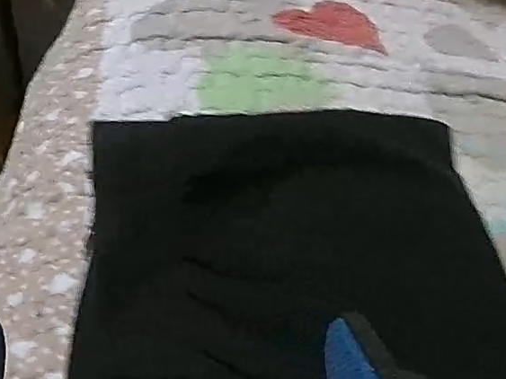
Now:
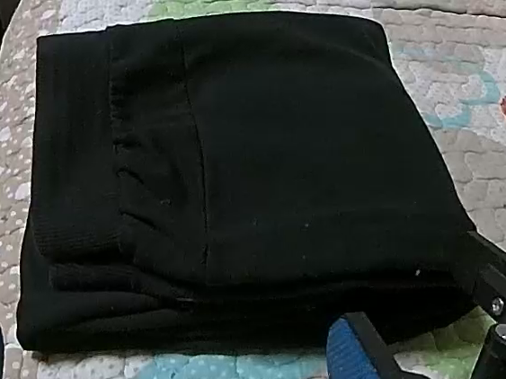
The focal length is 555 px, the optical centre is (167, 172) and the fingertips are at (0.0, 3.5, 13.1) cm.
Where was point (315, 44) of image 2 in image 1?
[385, 148]
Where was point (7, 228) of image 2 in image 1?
[42, 326]
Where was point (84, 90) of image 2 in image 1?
[144, 194]
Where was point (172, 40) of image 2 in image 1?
[240, 140]
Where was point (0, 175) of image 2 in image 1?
[31, 260]
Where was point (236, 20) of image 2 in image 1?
[308, 119]
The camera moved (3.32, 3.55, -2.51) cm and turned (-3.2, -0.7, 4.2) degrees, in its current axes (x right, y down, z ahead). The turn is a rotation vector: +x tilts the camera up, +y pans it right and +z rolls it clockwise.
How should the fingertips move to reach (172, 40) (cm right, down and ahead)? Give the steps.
In image 1: (240, 140)
Lens distortion: small
Corrected for the turn = (240, 140) rotated by (3.2, 0.7, -4.2) degrees = (244, 103)
Shift in x = 244 - 172 = 72 px
Pixels from centre = 244 - 167 = 77 px
Depth = (focal length · move right - pixels from centre · move ahead) / shift = (555 · 3.32 - 77 · (-2.51)) / 72 = (1842.6 - (-193.27)) / 72 = 2035.87 / 72 = 28.3 cm
Right of the camera = (x - centre x) · depth / focal length = (172 - 167) · 28.3 / 555 = 0.3 cm
Down from the camera = (y - centre y) · depth / focal length = (40 - 172) · 28.3 / 555 = -6.7 cm
Offset = (right, down, depth) - fingertips = (0.3, -6.7, 28.3) - (0.0, 3.5, 13.1) = (0.3, -10.2, 15.2) cm
Between the fingers? no
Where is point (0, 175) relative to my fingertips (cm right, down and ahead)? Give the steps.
In image 1: (31, 260)
Lens distortion: small
Corrected for the turn = (31, 260) rotated by (3.2, 0.7, -4.2) degrees = (45, 238)
Shift in y = 238 - 175 = 63 px
Pixels from centre = 238 - 172 = 66 px
Depth = (focal length · move down - pixels from centre · move ahead) / shift = (555 · 3.55 - 66 · (-2.51)) / 63 = (1970.25 - (-165.66)) / 63 = 2135.91 / 63 = 33.9 cm
Right of the camera ≈ -10.6 cm
Down from the camera ≈ 0.2 cm
Offset = (right, down, depth) - fingertips = (-10.6, 0.2, 33.9) - (0.0, 3.5, 13.1) = (-10.6, -3.3, 20.8) cm
Between the fingers? no
